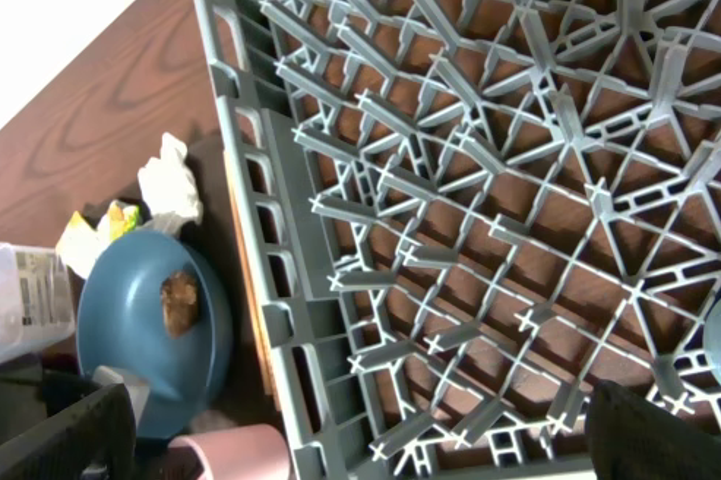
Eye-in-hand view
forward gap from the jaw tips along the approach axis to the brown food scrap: 34 cm
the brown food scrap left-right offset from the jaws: 18 cm left
